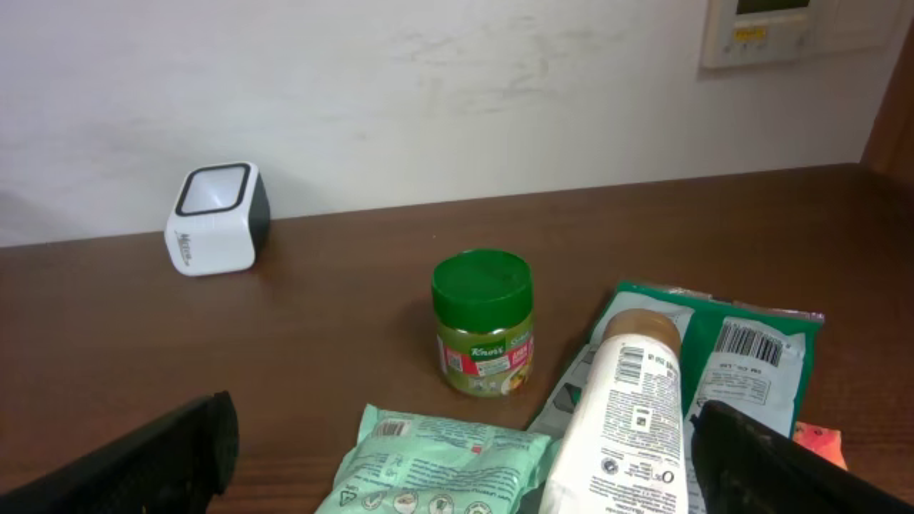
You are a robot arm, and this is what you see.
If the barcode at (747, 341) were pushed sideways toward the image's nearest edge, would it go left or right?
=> right
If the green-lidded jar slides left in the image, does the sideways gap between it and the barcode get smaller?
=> no
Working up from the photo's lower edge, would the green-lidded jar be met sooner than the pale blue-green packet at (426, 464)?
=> no
